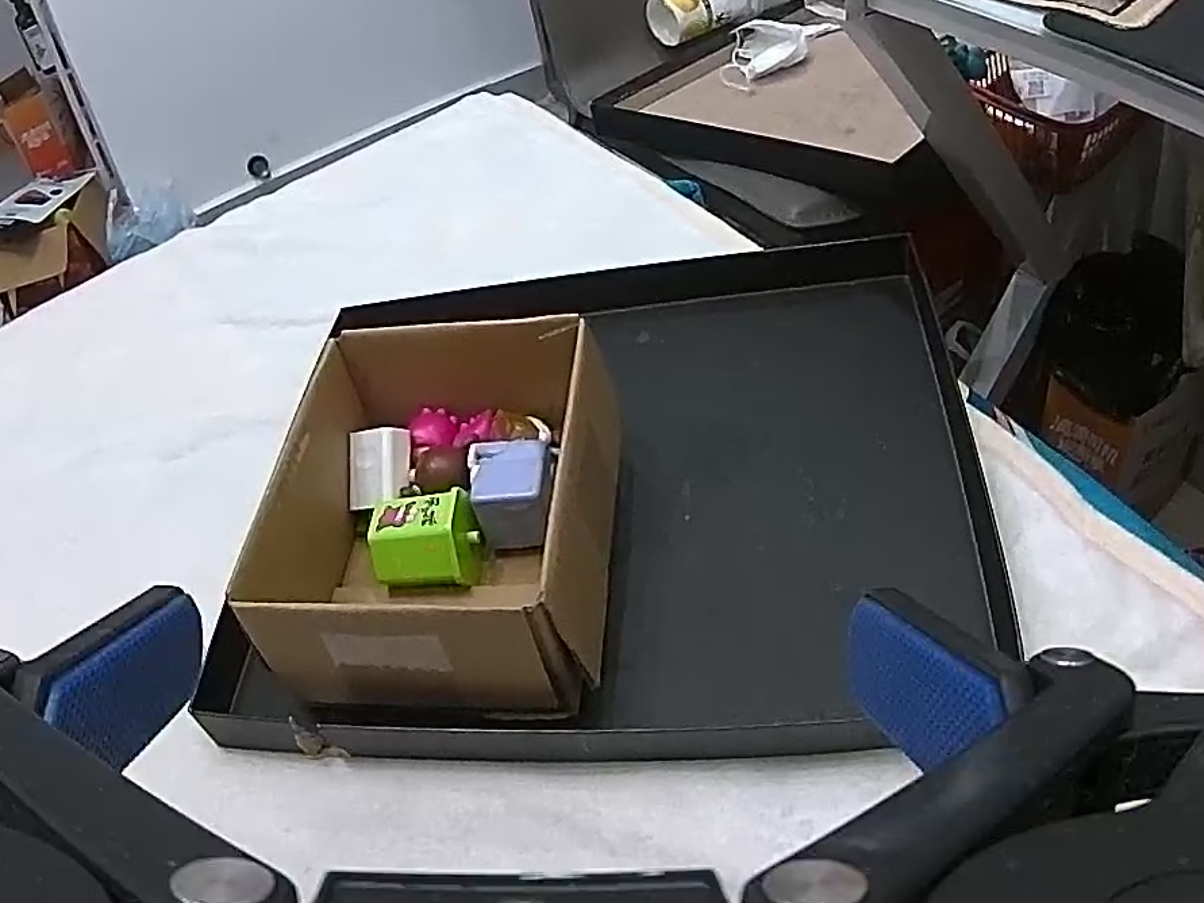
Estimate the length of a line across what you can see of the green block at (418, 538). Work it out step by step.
Real span ≈ 6.1 cm
Edge pixels: (366, 540), (482, 537)
Span in pixels = √((482 - 366)² + (540 - 537)²) = 116 px
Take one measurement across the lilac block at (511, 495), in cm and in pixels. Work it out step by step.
Real span ≈ 5.8 cm
Edge pixels: (511, 441), (511, 550)
Span in pixels = 550 - 441 = 109 px
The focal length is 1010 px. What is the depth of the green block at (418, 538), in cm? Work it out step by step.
Depth = focal length · real span / span in pixels = 1010 · 6.1 / 116 = 53.1 cm
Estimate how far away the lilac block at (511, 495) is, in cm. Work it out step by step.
Depth = focal length · real span / span in pixels = 1010 · 5.8 / 109 = 53.7 cm
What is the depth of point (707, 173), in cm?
86.7
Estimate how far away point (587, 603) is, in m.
0.45
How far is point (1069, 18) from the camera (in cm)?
44.1
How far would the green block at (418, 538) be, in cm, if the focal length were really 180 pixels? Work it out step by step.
Depth = focal length · real span / span in pixels = 180 · 6.1 / 116 = 9.5 cm
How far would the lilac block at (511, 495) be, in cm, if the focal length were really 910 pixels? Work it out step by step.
Depth = focal length · real span / span in pixels = 910 · 5.8 / 109 = 48.4 cm
